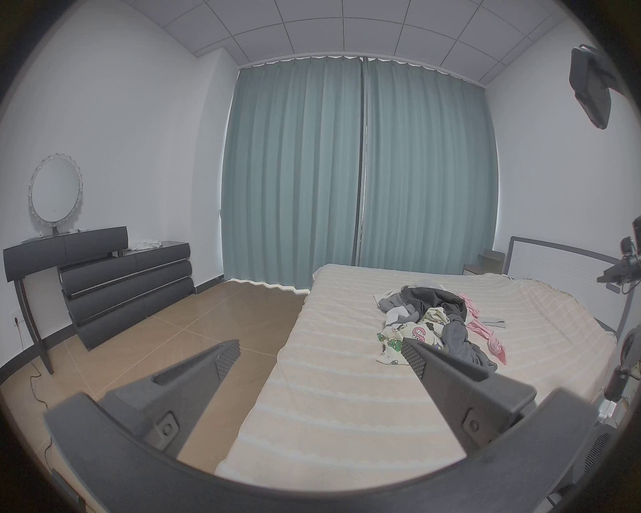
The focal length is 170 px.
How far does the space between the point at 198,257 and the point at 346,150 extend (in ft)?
6.17

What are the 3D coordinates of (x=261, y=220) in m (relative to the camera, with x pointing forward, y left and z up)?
(1.834, 0.642, 0.391)

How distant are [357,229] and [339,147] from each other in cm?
86.3

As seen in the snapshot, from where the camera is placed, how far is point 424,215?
1580 mm

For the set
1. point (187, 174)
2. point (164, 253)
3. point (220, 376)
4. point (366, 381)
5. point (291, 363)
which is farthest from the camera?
point (187, 174)

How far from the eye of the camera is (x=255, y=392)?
27.00 inches

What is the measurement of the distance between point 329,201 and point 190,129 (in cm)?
166.2

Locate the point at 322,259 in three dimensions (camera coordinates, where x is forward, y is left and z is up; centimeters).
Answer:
(180.8, -3.2, -2.9)

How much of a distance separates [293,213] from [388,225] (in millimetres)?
984

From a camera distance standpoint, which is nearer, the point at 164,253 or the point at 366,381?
the point at 366,381

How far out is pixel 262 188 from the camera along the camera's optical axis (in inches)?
69.13

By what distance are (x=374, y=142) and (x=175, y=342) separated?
7.844 ft

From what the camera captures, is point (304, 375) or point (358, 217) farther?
point (358, 217)

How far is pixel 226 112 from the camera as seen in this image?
155.6 centimetres

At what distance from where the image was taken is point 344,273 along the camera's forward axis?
1280 millimetres

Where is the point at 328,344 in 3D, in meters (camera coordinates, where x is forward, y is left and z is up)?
(0.509, -0.027, -0.278)

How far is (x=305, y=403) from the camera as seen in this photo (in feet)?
0.97

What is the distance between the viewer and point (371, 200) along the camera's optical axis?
1.63 meters

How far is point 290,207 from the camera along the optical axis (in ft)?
5.78

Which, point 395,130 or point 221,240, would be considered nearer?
point 395,130

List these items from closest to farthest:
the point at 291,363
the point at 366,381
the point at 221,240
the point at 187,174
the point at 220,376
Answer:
the point at 220,376 < the point at 366,381 < the point at 291,363 < the point at 187,174 < the point at 221,240

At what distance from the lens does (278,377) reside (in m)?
0.37

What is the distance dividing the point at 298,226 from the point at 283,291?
2.468 ft
